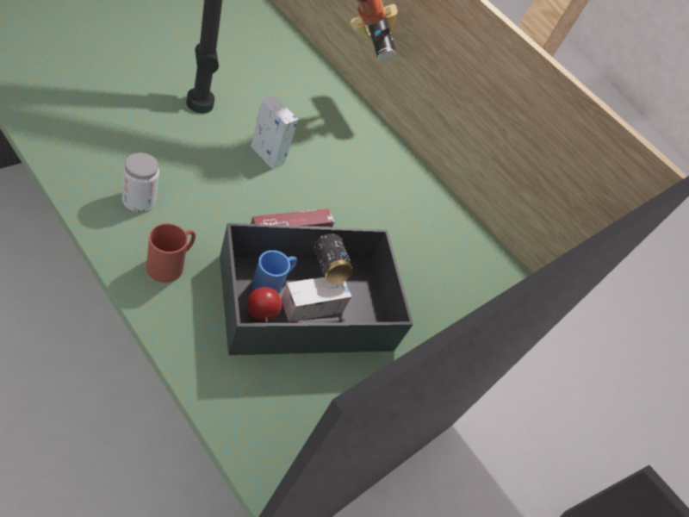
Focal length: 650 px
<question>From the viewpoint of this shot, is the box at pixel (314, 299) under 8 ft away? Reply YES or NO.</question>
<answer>YES</answer>
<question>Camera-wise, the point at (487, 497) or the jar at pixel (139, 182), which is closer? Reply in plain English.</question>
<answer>Of the point at (487, 497) and the jar at pixel (139, 182), nearest the camera position is the jar at pixel (139, 182).</answer>
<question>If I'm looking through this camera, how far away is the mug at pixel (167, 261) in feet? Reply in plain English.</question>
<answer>The distance between the lens and the mug at pixel (167, 261) is 4.5 ft.</answer>
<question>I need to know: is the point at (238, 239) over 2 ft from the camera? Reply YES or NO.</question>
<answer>YES</answer>
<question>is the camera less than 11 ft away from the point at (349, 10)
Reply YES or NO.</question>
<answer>YES</answer>
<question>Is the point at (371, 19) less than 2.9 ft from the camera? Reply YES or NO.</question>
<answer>NO</answer>
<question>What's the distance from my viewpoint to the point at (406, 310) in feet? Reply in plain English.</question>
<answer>Relative to the camera, the point at (406, 310) sits at a depth of 4.7 ft.</answer>
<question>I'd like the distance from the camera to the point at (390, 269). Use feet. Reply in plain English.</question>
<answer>The depth of the point at (390, 269) is 5.0 ft.</answer>
